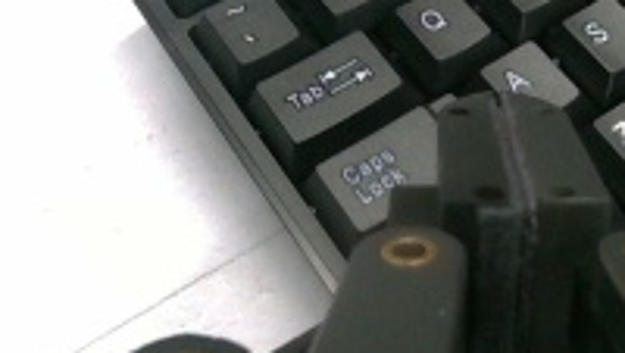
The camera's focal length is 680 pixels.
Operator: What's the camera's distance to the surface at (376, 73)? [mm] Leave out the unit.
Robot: 118
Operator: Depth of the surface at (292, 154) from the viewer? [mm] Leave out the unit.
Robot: 114
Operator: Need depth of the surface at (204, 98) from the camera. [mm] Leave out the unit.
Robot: 126
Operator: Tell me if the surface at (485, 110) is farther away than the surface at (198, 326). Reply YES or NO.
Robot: NO.
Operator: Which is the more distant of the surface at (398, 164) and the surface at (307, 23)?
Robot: surface at (307, 23)
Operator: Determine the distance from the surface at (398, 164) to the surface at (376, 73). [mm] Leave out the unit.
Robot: 18
